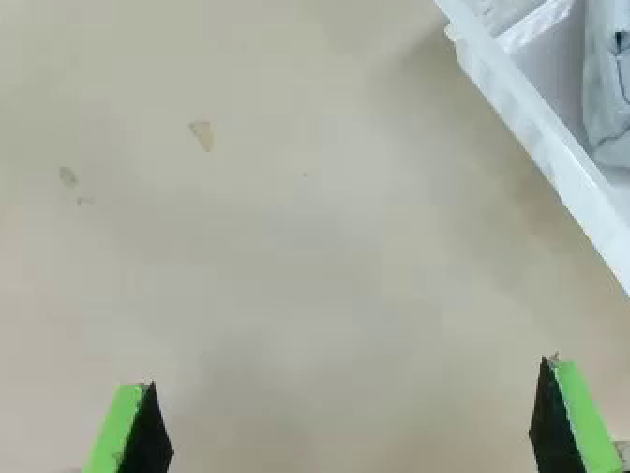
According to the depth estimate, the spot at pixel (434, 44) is 24.5cm from the camera.
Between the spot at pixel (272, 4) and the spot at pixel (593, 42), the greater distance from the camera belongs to the spot at pixel (272, 4).
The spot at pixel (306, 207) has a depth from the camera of 25.0cm.
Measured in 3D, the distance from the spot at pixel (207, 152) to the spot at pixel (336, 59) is 6.1cm.
